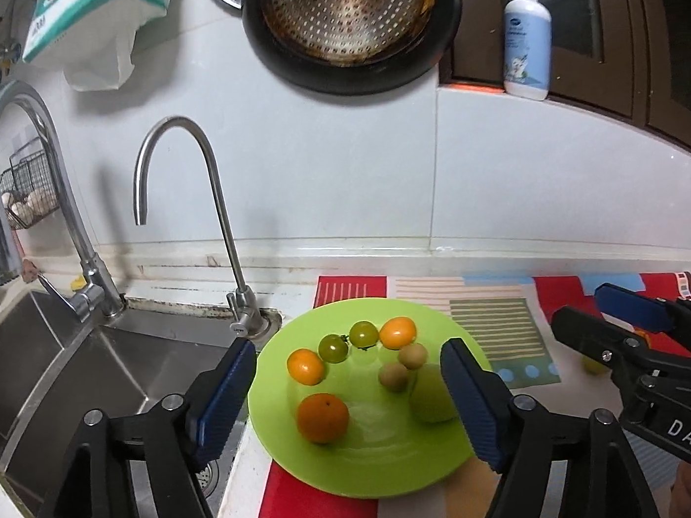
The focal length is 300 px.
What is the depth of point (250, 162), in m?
0.347
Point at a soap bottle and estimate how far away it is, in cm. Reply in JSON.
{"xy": [520, 55], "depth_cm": 25.2}
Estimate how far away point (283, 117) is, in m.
0.314
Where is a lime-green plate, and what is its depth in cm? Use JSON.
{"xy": [388, 454], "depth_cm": 20.1}
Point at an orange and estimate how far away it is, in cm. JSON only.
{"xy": [322, 416], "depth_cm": 20.4}
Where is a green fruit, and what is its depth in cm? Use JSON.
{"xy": [333, 349], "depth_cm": 27.9}
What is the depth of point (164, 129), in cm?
16.9
